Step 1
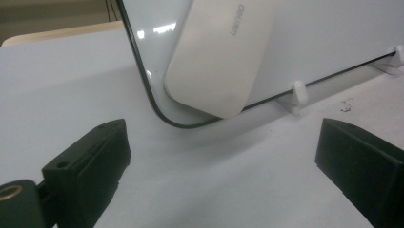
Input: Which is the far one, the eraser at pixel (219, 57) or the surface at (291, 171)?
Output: the surface at (291, 171)
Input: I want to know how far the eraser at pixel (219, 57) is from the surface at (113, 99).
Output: about 14.2cm
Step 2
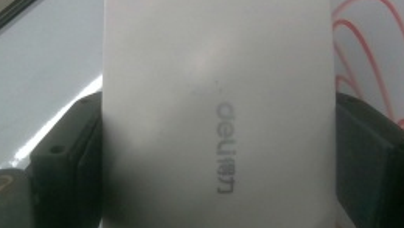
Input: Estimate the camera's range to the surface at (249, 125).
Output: about 8.8cm
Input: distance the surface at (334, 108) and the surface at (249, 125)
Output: about 2.4cm
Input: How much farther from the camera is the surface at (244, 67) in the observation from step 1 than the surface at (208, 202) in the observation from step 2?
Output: 6.1cm
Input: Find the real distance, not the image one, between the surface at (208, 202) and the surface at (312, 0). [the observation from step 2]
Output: about 6.0cm
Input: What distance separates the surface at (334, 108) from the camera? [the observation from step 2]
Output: about 9.2cm
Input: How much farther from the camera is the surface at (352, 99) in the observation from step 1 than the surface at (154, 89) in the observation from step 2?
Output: 14.7cm
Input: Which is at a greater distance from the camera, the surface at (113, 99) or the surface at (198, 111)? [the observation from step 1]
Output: the surface at (113, 99)
